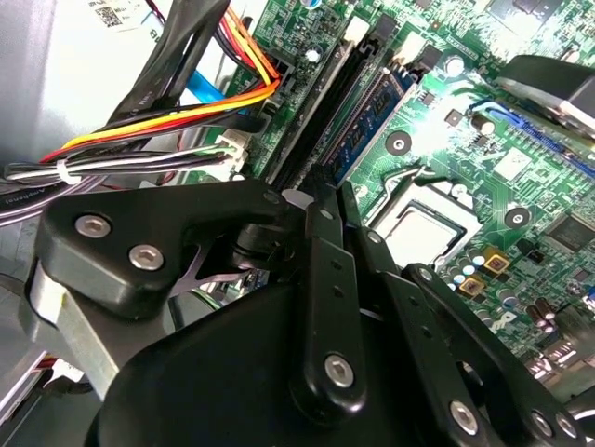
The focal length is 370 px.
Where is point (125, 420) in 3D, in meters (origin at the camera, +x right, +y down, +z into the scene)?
(-0.024, 0.028, 0.051)

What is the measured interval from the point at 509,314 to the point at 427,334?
0.538 ft

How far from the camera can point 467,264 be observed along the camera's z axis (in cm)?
19.6

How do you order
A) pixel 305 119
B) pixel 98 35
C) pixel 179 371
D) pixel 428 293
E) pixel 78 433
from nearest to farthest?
pixel 179 371, pixel 428 293, pixel 305 119, pixel 98 35, pixel 78 433

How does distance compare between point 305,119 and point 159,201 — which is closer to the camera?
point 159,201

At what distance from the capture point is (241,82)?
16.4cm

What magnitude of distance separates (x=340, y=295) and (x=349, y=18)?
11.7 cm

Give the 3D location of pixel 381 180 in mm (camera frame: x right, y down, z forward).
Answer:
(42, -20, 182)

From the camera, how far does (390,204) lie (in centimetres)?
18.4

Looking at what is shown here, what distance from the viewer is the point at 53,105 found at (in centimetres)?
19.4

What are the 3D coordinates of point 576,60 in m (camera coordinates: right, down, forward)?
(0.115, -0.065, 0.149)

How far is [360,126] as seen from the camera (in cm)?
16.1

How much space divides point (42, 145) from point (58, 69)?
0.152ft

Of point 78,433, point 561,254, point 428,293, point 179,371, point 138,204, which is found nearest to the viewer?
point 179,371

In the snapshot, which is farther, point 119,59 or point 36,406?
point 36,406

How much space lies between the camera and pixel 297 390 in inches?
2.57

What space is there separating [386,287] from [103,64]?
173mm

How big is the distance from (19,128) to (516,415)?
25.4 cm

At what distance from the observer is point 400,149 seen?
17.3 cm

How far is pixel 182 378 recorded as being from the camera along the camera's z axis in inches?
2.35

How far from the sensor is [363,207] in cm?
19.0

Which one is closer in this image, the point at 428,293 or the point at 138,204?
the point at 138,204

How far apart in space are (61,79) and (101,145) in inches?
3.56
